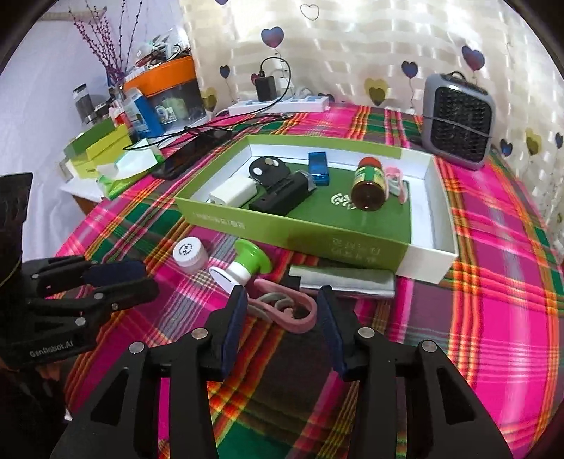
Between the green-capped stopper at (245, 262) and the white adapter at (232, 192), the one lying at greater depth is the white adapter.
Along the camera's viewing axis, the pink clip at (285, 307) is 13 cm out.
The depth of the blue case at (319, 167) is 22 cm.
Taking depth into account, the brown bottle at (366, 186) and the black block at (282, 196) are 7 cm apart.
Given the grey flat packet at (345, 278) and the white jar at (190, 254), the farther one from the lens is the white jar.
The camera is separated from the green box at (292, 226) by 15 cm.
